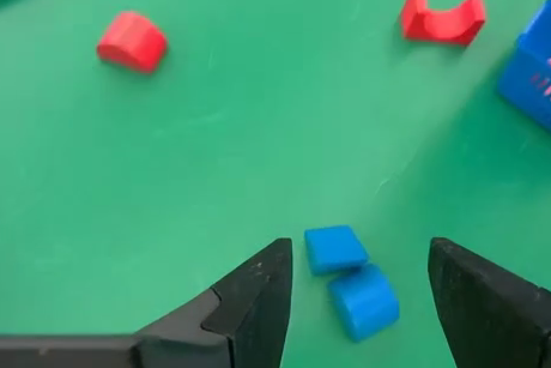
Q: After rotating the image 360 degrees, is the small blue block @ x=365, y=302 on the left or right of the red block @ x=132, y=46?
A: right
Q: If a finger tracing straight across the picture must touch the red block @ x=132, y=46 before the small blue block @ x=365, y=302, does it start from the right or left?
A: left
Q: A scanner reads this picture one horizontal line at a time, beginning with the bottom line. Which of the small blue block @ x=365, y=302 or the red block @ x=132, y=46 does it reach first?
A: the small blue block
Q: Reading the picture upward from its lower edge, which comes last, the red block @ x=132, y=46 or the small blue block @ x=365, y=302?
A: the red block
